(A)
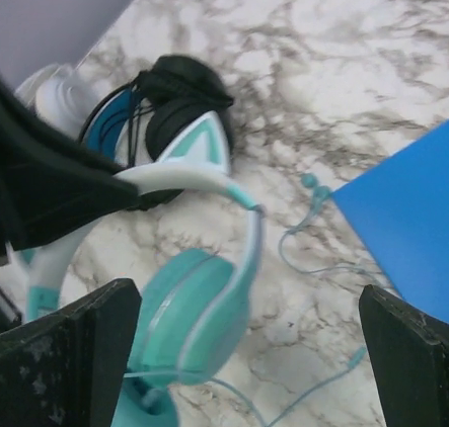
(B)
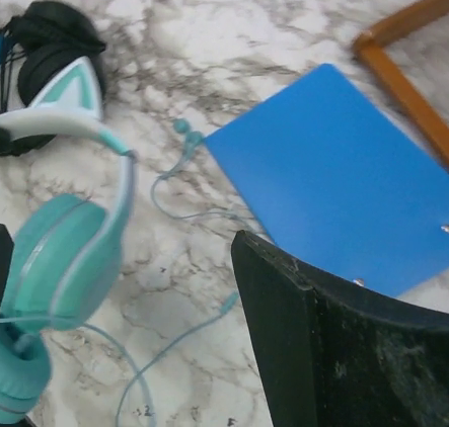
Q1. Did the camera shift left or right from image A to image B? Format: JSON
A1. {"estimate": "right"}

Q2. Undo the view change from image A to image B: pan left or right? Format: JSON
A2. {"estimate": "left"}

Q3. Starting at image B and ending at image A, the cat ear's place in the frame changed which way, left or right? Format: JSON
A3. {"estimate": "right"}

